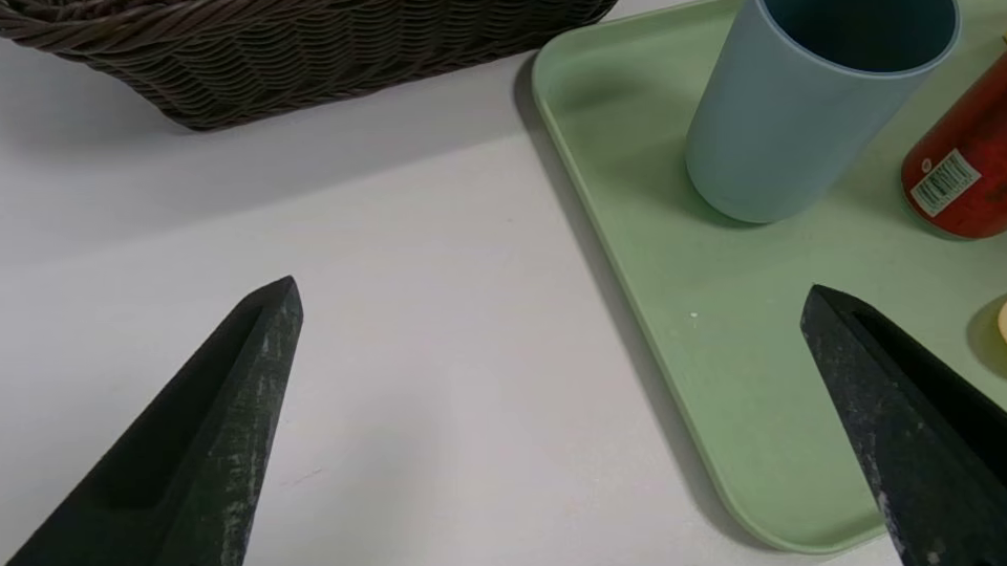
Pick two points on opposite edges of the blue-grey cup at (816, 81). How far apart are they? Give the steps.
Real size: about 6.8 cm
Opposite edges: (738, 12), (875, 133)
Apparent size = sqrt((875 - 738)^2 + (133 - 12)^2) = 183 px
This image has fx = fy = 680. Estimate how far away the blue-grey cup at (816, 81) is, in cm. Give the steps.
Distance = focal length * real size / apparent size = 680 * 6.8 / 183 = 25.3 cm
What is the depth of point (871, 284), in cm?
30.2
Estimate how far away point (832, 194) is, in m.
0.321
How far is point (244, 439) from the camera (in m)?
0.094
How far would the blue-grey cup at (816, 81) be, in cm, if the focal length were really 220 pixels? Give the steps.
Distance = focal length * real size / apparent size = 220 * 6.8 / 183 = 8.2 cm
